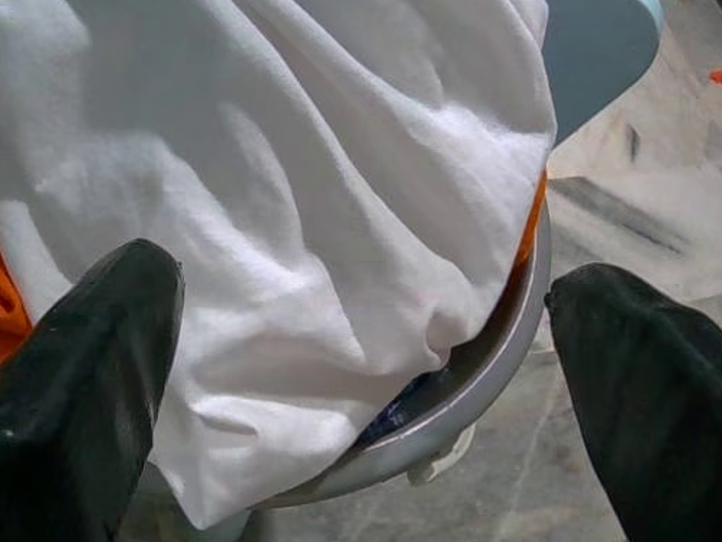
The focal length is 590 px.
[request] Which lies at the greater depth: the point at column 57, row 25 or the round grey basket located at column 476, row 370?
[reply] The round grey basket located at column 476, row 370 sits farther back.
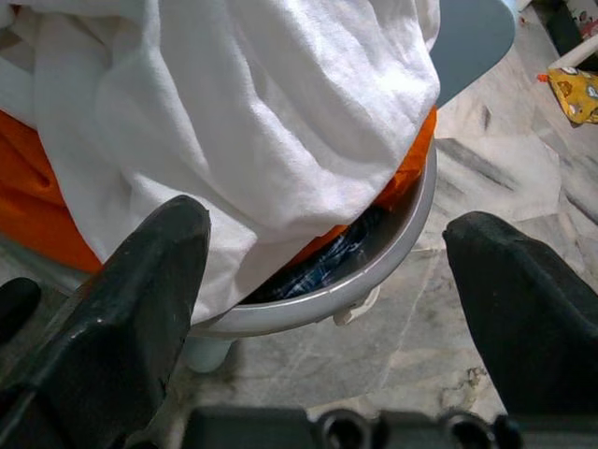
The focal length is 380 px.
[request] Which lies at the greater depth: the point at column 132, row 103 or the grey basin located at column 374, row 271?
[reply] The grey basin located at column 374, row 271 sits farther back.
